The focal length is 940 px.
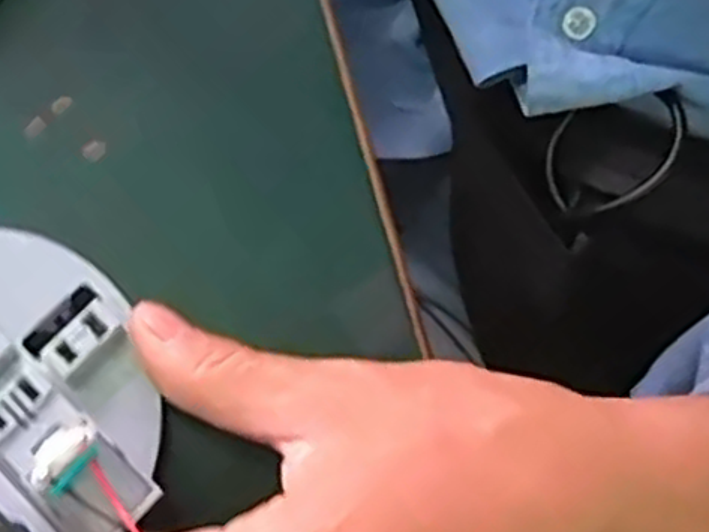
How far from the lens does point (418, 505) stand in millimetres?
197

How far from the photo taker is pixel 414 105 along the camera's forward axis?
1.332 feet

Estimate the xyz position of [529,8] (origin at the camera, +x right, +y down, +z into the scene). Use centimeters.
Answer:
(5.8, -8.8, 33.0)

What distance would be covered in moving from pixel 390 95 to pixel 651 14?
0.380 feet

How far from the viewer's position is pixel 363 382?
23.2 centimetres

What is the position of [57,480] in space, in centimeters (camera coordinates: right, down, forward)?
(-7.1, 5.1, 21.6)

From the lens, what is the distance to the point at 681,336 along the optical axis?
1.081 feet

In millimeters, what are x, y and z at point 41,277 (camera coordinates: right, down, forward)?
(-87, 3, 250)

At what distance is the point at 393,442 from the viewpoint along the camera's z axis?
8.32 inches

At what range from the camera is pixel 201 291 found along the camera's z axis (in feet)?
0.989

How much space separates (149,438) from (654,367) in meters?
0.180

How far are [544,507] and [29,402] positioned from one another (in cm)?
12.7

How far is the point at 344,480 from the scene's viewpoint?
0.199m

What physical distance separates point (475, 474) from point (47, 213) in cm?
16.3

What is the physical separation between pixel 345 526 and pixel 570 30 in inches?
8.17

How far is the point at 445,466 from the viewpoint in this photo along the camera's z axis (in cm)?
20.6

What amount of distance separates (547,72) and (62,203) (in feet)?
0.540

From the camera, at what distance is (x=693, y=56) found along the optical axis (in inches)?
13.02
